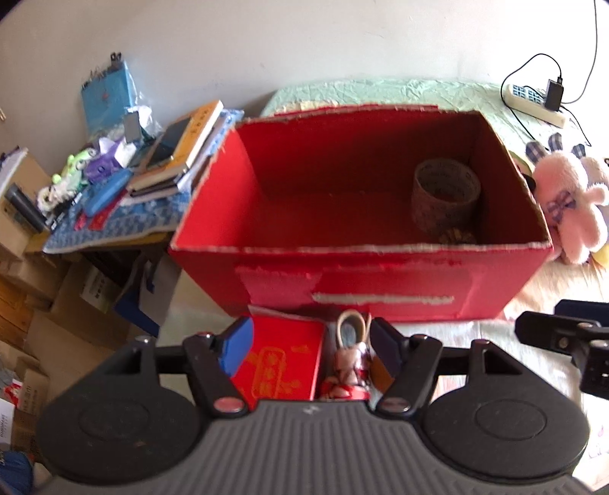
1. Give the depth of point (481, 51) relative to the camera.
Estimated at 46.3 cm.
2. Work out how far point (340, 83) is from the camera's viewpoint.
The depth is 60.1 cm.
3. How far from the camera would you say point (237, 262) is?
Depth: 19.7 cm.
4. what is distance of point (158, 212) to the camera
The camera is 46.1 cm from point (158, 212).
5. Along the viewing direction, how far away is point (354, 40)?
I'd estimate 51.8 cm.
